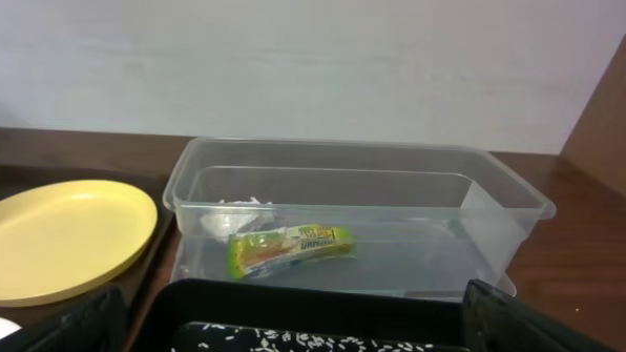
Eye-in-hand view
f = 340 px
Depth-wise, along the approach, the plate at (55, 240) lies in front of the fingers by 0.222 meters.
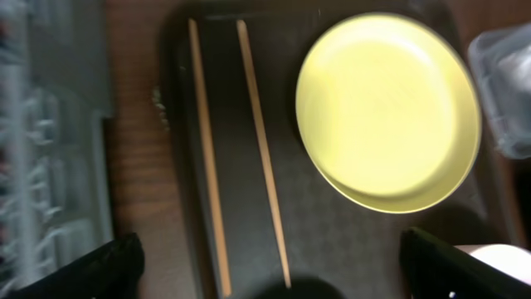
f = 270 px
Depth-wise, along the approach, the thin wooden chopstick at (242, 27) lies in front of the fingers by 0.203 meters.
